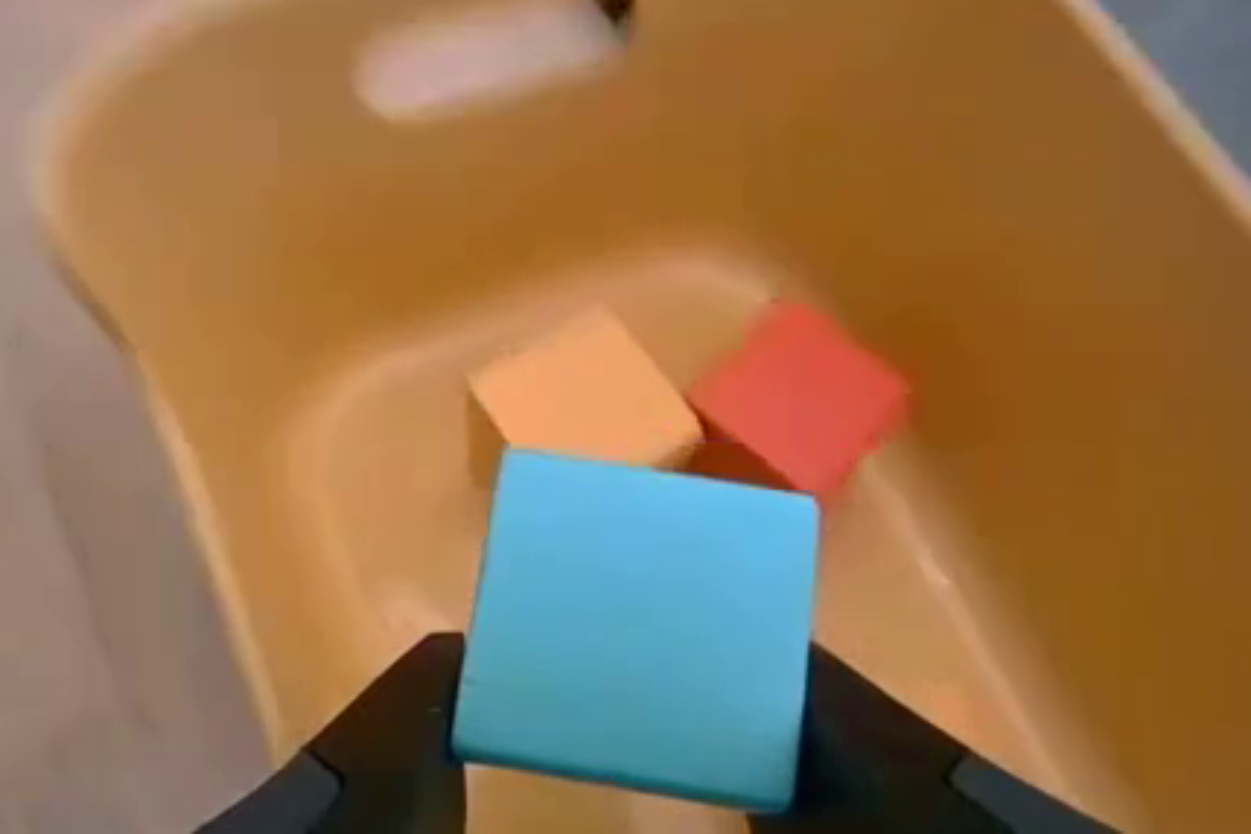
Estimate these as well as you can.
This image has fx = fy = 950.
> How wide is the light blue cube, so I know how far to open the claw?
Roughly 1.2 inches.
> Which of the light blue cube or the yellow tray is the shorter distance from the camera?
The light blue cube.
